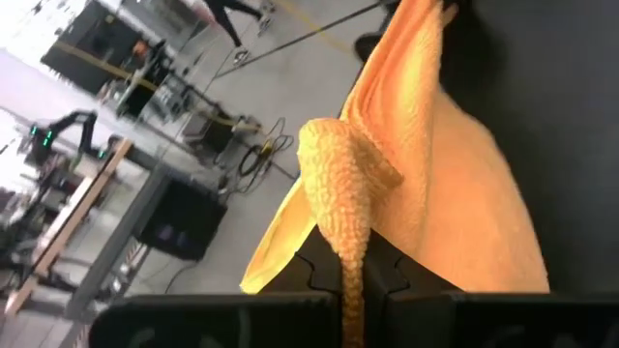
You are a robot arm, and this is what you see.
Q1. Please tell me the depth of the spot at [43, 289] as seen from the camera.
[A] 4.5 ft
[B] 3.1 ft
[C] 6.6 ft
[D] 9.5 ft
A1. C

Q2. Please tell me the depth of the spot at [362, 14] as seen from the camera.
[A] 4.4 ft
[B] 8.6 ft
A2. B

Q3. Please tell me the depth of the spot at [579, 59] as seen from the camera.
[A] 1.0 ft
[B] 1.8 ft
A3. A

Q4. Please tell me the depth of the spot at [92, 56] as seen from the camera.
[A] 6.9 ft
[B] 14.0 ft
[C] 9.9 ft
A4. A

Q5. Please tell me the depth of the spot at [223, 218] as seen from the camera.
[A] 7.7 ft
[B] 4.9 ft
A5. A

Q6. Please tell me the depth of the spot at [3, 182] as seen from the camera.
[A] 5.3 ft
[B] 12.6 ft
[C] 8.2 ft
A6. C

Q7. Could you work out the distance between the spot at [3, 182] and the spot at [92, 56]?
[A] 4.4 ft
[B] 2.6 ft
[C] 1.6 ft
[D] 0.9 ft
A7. A

